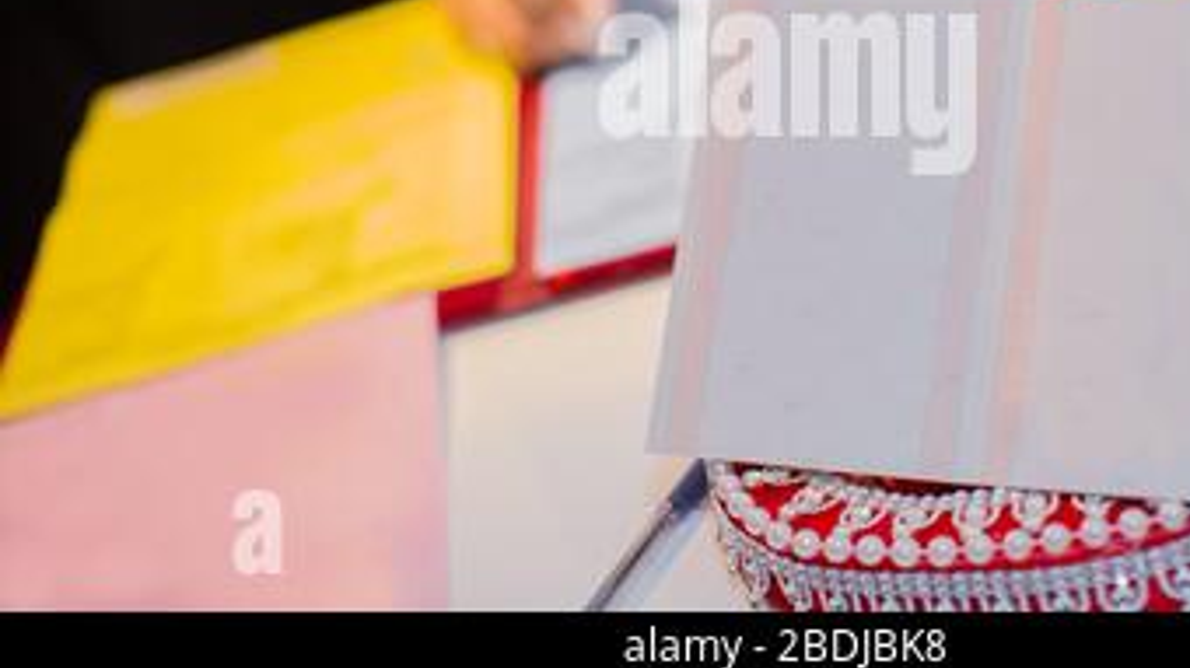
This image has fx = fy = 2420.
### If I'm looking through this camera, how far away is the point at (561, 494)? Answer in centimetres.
roughly 88.2 cm

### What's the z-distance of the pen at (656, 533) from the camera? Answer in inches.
roughly 33.5 in

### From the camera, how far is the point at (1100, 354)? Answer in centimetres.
roughly 73.7 cm

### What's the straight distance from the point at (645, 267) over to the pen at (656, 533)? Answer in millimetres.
roughly 128 mm

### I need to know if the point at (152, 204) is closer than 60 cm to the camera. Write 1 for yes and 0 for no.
0

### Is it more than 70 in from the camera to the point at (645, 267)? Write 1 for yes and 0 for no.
0

